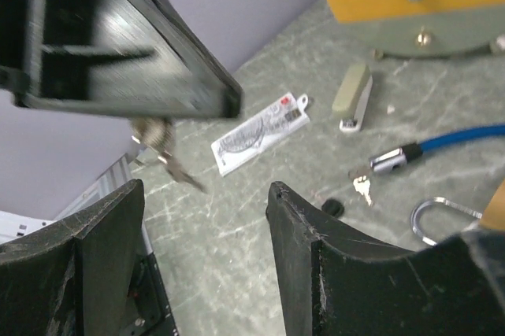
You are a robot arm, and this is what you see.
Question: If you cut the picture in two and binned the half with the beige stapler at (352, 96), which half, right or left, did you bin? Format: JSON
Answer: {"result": "right"}

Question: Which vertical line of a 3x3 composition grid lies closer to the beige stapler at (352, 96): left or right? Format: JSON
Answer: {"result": "right"}

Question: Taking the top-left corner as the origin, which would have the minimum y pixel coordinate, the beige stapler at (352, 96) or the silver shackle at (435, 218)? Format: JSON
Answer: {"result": "the beige stapler"}

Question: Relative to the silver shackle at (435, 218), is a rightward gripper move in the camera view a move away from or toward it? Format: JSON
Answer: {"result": "toward"}

